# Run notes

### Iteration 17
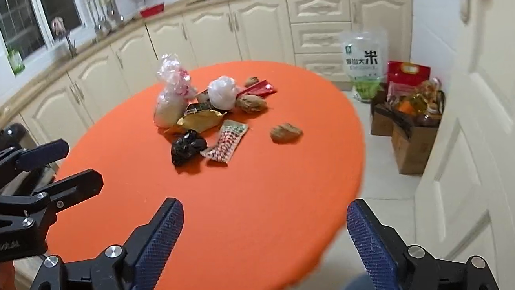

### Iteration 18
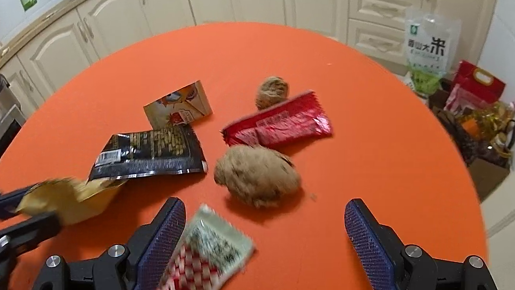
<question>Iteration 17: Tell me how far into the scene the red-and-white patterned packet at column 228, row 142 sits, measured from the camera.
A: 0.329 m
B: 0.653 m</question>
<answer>A</answer>
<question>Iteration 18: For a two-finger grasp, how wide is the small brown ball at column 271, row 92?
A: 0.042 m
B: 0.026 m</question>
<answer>B</answer>
